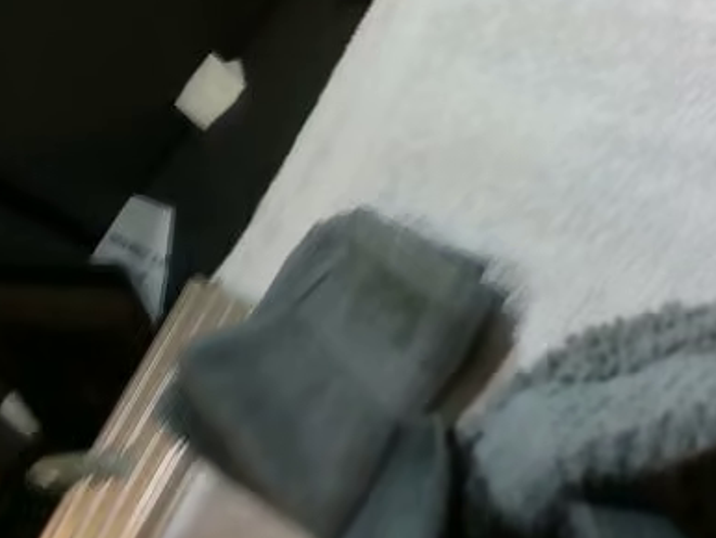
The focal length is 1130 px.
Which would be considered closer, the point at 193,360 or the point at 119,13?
the point at 193,360

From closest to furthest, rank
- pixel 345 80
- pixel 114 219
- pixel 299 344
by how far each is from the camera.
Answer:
1. pixel 299 344
2. pixel 345 80
3. pixel 114 219

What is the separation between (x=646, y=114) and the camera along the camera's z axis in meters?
0.533

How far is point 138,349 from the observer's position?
36.98 inches

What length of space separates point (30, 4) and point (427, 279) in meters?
0.750

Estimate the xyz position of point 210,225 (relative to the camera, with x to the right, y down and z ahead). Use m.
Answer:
(-0.147, -0.044, 1.146)

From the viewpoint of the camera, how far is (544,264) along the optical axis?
53.4cm

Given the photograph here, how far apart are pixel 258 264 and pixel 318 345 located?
138mm

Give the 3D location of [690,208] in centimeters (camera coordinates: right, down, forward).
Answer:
(14.8, -2.7, 49.4)

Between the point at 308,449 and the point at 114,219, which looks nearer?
the point at 308,449

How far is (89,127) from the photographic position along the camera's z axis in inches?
47.50

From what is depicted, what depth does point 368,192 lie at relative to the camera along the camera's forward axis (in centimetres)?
64.1

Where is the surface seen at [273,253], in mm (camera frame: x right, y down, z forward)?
(-50, -9, 672)

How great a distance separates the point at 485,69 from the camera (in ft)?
2.041

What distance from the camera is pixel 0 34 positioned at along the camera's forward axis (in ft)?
3.671

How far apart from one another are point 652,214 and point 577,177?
5.0 centimetres

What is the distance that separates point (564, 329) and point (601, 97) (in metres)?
0.126

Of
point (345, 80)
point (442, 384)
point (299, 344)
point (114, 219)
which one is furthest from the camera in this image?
point (114, 219)

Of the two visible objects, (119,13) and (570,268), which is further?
(119,13)

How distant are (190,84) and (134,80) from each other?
0.197 feet

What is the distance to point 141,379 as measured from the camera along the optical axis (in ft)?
2.199

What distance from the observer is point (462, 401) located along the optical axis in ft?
1.698

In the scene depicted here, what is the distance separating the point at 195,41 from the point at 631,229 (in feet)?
2.616
